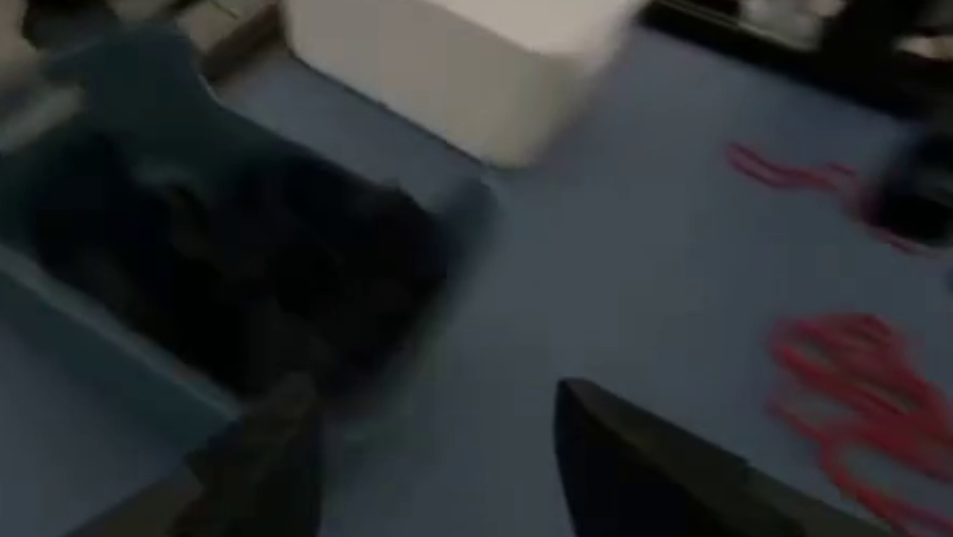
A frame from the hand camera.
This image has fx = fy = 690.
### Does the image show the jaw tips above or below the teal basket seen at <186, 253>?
Below.

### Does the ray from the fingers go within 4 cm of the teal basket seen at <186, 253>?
Nope.

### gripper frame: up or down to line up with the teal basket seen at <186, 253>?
Down.

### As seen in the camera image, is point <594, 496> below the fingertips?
Yep.

